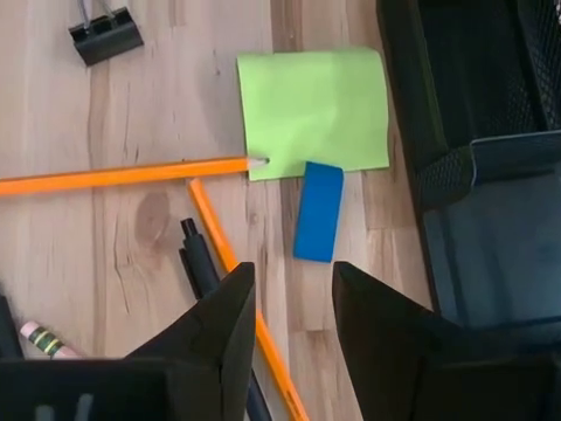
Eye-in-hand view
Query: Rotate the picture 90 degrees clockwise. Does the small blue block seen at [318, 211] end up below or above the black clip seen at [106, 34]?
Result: below
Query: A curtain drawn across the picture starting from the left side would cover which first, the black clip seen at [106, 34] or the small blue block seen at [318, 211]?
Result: the black clip
